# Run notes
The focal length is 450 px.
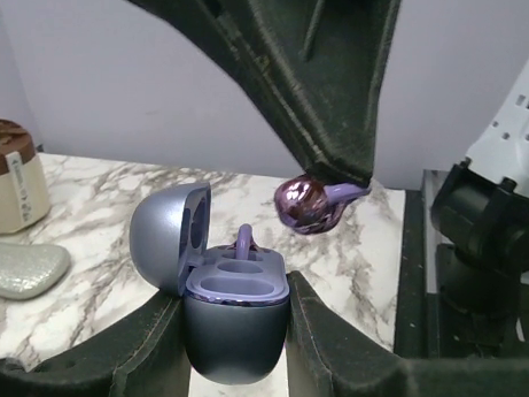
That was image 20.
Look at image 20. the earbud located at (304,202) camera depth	10.9 cm.
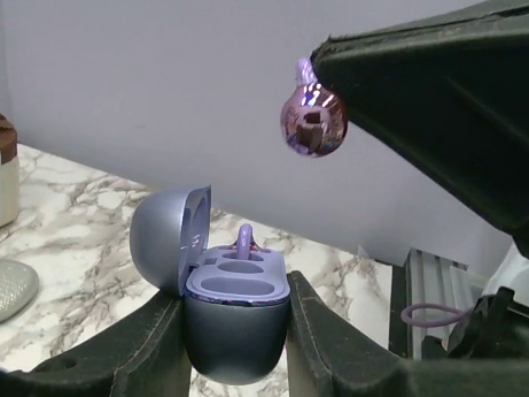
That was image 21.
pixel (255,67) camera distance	66.8 cm.
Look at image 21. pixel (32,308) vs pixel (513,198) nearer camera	Pixel (513,198).
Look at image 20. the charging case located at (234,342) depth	10.5 cm.
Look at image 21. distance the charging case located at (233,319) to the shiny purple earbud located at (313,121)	5.4 cm.
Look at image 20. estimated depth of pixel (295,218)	10.9 cm.
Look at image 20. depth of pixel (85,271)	53.4 cm.
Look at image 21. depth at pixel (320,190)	71.8 cm.
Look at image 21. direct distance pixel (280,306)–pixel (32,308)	43.2 cm.
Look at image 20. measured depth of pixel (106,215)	64.8 cm.
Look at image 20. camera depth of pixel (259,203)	66.5 cm.
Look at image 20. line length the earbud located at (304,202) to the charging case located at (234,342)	3.7 cm.
